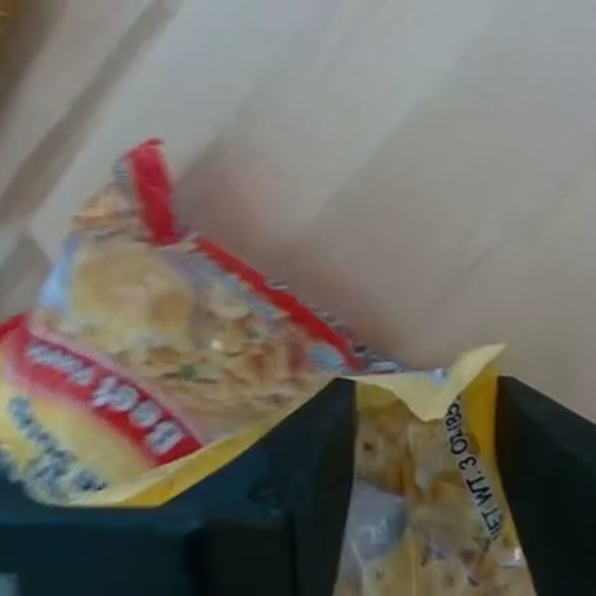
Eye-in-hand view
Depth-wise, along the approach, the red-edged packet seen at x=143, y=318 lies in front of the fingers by 2.9 centimetres.
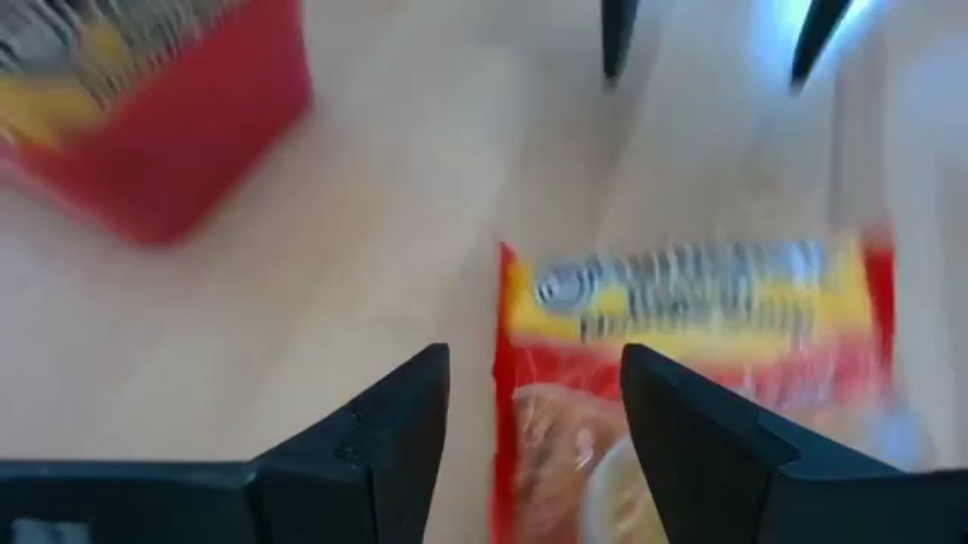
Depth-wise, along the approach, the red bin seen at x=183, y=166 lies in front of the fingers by 9.3 centimetres.
